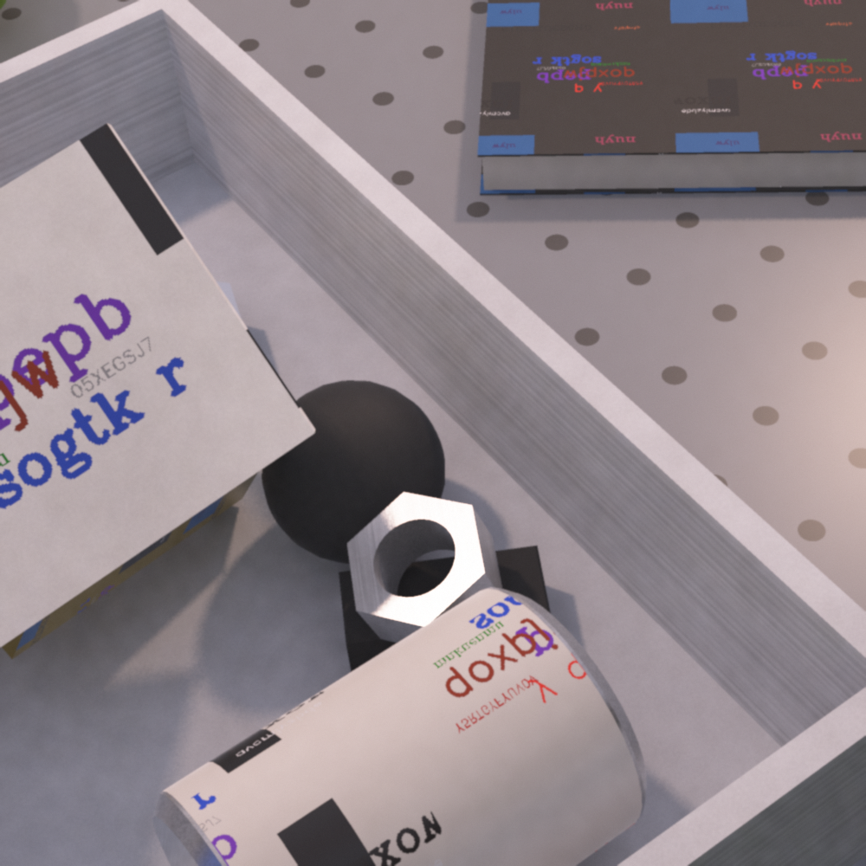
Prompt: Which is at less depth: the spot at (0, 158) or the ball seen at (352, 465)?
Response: the ball seen at (352, 465)

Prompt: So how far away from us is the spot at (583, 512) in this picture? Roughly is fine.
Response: around 55 cm

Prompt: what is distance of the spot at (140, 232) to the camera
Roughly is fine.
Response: around 47 cm

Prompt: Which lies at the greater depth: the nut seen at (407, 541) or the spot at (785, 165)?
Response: the spot at (785, 165)

